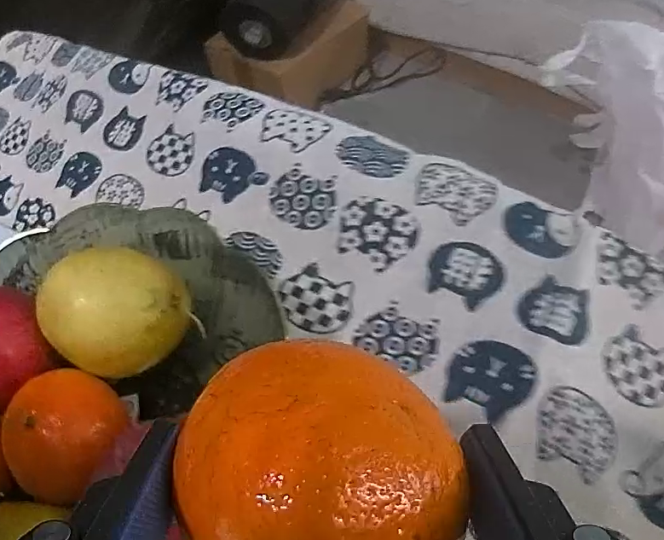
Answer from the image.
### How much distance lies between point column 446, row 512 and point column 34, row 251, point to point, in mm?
272

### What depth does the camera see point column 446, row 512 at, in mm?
92

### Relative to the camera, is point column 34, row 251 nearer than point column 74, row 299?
no

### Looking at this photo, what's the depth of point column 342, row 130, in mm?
304

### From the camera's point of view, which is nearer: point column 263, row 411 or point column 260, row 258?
point column 263, row 411

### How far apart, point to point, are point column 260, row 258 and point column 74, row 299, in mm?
105

